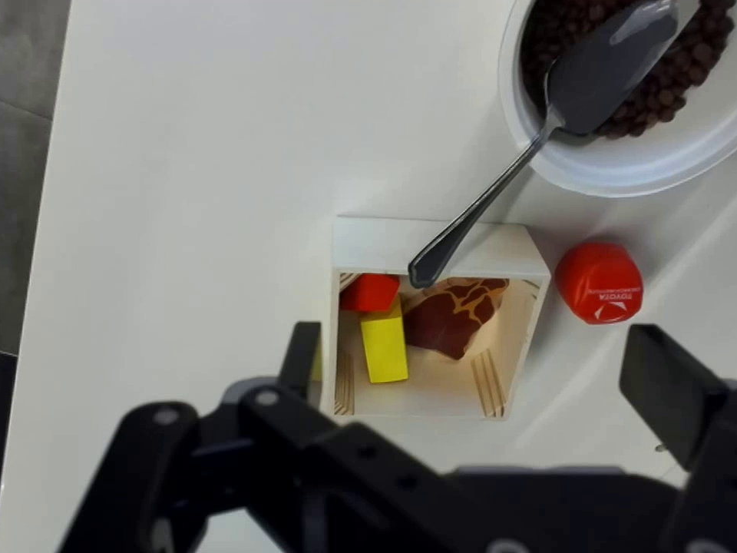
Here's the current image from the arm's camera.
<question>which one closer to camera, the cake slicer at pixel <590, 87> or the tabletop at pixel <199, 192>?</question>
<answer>The cake slicer.</answer>
